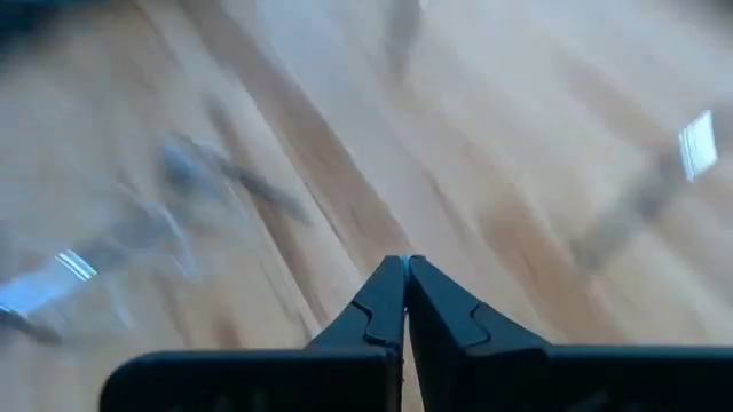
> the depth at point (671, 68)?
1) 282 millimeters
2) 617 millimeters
1
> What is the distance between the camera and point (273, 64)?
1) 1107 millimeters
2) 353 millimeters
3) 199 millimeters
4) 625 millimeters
2
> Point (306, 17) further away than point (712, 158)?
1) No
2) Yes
2
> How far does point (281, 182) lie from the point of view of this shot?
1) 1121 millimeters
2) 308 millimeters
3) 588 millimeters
2
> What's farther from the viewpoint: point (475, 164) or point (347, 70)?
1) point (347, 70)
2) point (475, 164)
1
